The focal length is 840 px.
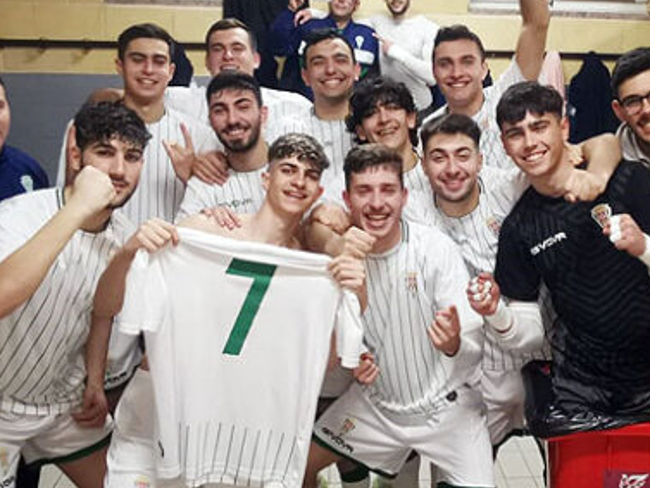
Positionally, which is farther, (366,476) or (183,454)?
(366,476)

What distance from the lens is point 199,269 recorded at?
2334 millimetres

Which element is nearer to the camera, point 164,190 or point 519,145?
point 519,145

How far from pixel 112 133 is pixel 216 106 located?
1.91ft

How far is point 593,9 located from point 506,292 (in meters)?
3.98

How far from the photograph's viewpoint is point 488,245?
2.72m

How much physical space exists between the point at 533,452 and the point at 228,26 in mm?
2438

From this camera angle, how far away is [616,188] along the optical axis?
2357 mm

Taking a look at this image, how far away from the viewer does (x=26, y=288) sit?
2.26 m

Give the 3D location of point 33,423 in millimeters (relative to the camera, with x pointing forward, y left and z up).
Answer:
(2625, 859, -532)

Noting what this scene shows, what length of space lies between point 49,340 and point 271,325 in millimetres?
683

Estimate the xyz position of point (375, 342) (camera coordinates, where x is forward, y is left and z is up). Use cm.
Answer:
(258, -16, -30)

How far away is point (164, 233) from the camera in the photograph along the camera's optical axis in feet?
7.51

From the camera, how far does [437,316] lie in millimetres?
2426

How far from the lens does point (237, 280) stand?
2330 millimetres

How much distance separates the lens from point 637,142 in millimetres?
2642

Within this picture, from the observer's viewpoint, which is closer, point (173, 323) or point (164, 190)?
point (173, 323)

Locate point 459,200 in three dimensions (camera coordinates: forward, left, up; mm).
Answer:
(2717, -441, 141)

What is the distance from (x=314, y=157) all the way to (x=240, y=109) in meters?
0.55

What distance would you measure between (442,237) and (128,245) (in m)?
0.92

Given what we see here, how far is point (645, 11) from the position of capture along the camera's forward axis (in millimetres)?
5754
